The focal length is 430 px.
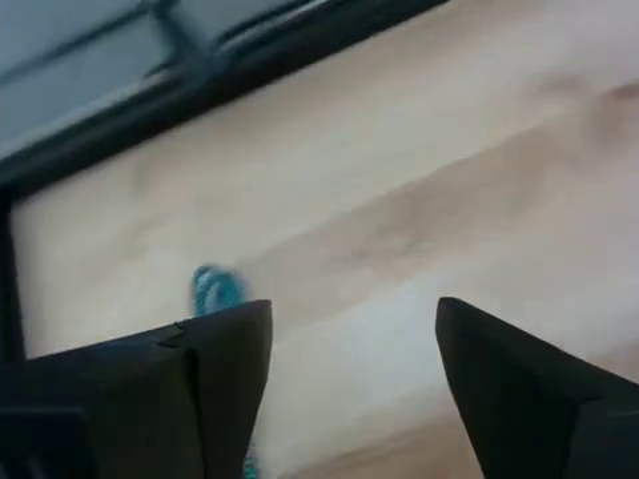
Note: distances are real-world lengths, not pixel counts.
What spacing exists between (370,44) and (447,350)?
0.636 ft

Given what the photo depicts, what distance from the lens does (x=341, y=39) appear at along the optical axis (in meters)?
0.239

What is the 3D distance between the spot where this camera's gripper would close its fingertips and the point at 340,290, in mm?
85

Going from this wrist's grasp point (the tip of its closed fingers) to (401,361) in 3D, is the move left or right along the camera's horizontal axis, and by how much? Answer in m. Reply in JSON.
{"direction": "right", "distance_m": 0.026}

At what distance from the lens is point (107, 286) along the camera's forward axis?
0.214 m

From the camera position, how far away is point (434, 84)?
223mm

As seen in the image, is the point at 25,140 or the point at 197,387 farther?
the point at 25,140

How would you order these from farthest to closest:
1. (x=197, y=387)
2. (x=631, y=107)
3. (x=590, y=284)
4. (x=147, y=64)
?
(x=147, y=64), (x=631, y=107), (x=590, y=284), (x=197, y=387)

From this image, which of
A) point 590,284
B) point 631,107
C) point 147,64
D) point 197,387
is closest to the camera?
point 197,387

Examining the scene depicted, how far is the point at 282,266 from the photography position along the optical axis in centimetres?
20.3

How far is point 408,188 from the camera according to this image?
0.205 metres

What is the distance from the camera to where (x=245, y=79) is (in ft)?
0.783

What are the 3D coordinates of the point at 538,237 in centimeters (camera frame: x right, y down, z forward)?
(9.5, -0.1, 18.7)

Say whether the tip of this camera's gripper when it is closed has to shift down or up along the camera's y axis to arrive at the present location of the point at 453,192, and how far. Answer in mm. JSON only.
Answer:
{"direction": "up", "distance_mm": 42}

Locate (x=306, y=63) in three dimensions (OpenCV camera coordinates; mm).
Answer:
(-7, -98, 241)

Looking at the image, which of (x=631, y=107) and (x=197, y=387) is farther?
(x=631, y=107)

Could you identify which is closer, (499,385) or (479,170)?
(499,385)

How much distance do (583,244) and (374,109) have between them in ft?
0.379

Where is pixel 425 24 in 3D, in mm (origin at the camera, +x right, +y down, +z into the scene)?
(58, -118, 237)

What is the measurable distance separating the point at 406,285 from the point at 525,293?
49mm

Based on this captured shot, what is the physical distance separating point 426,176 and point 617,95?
0.318 ft

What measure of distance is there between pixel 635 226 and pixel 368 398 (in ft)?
0.439

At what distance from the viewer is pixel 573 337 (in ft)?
0.564

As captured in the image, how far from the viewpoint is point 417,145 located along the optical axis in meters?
0.212

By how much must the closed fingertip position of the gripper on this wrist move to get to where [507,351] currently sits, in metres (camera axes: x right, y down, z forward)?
(0.023, -0.001, -0.036)

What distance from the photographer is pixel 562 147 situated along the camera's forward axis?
0.655 ft

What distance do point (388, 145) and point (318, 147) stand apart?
1.38 inches
